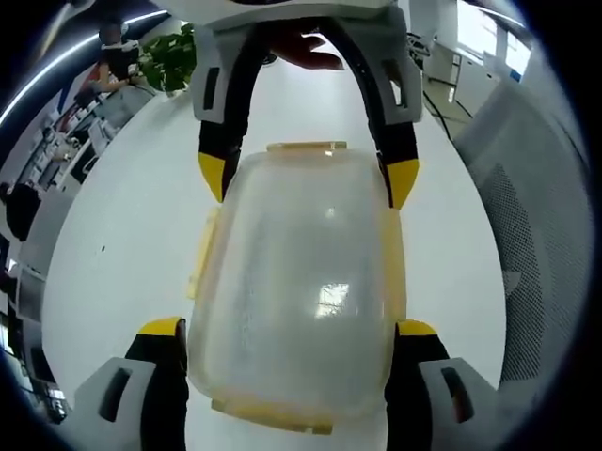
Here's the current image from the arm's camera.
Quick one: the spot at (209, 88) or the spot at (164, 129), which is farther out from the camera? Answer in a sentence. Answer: In terms of distance to the camera, between the spot at (164, 129) and the spot at (209, 88) the larger belongs to the spot at (164, 129).
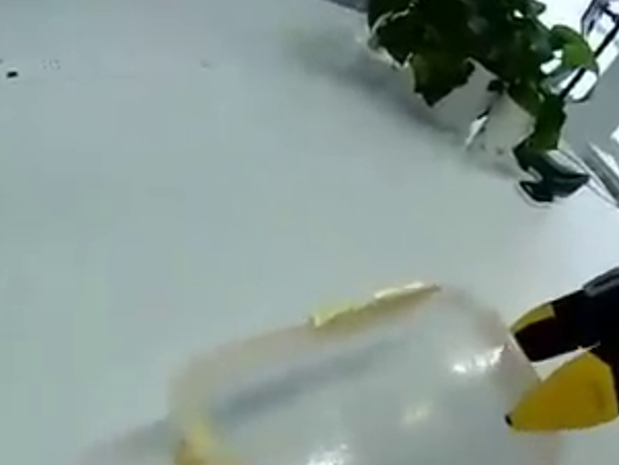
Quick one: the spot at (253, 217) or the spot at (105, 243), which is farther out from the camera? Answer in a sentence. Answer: In terms of distance to the camera, between the spot at (105, 243) and the spot at (253, 217) the larger belongs to the spot at (253, 217).
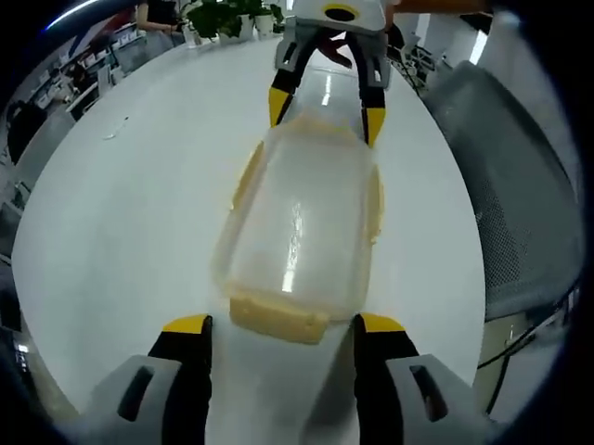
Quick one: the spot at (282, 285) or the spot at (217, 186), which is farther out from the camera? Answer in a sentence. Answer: In terms of distance to the camera, between the spot at (217, 186) and the spot at (282, 285) the larger belongs to the spot at (217, 186).
